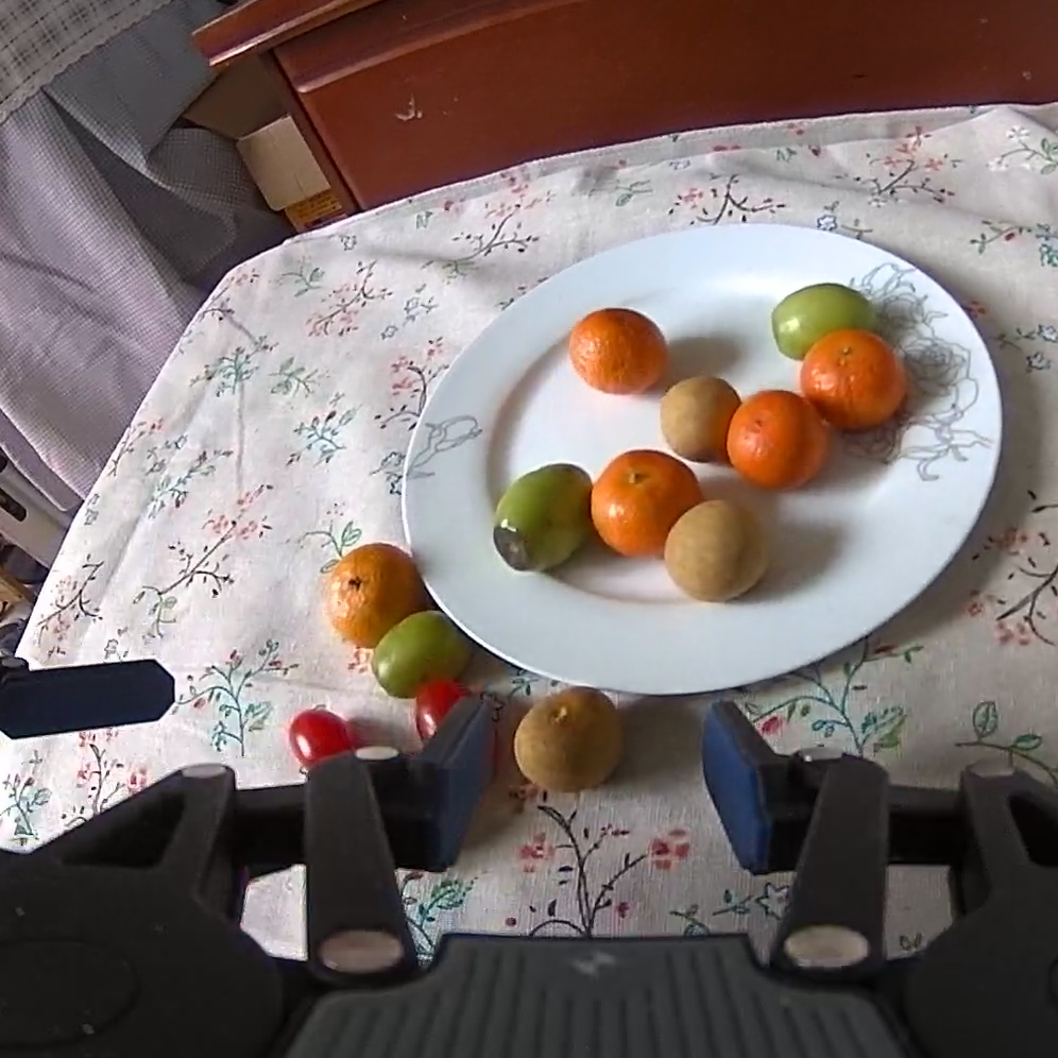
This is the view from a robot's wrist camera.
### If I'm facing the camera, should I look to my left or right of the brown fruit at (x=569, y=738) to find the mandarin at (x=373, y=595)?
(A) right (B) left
(A) right

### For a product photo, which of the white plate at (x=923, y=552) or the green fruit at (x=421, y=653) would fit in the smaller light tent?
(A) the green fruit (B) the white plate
(A) the green fruit

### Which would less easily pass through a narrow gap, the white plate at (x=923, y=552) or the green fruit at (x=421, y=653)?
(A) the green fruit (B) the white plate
(B) the white plate

